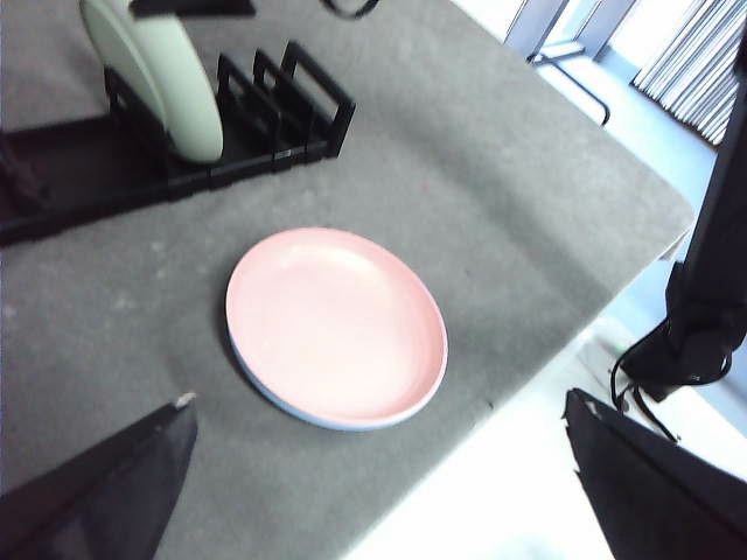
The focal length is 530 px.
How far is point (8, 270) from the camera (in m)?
0.418
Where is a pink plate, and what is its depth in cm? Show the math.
Position in the image: (332, 322)
Edges: (228, 329), (445, 329)
Size in the image = 445 - 228 = 217 px
True size: about 19.9 cm
Distance from the camera = focal length * true size / size in the image = 530 * 19.9 / 217 = 48.6 cm
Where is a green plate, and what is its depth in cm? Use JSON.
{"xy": [162, 71], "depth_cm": 38.5}
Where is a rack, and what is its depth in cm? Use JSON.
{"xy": [269, 117], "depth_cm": 55.8}
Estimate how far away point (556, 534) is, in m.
0.452
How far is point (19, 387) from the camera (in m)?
0.370
